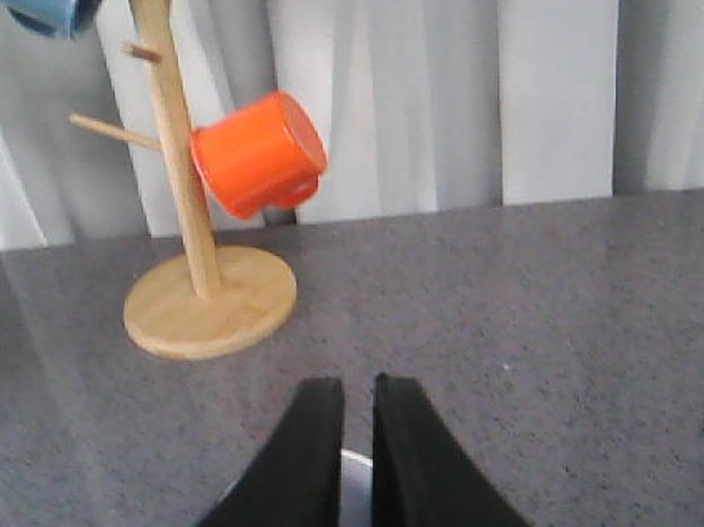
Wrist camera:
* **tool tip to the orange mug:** 43 centimetres
